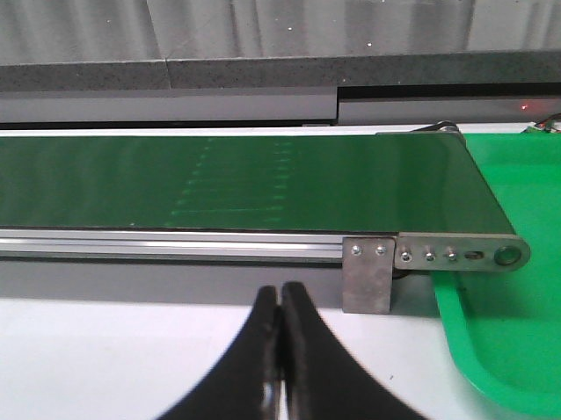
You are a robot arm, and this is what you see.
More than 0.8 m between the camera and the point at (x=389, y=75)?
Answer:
No
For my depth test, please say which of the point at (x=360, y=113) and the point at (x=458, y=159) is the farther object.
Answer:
The point at (x=360, y=113)
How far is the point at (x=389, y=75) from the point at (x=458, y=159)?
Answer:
0.227 m
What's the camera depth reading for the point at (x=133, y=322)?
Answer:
0.329 m
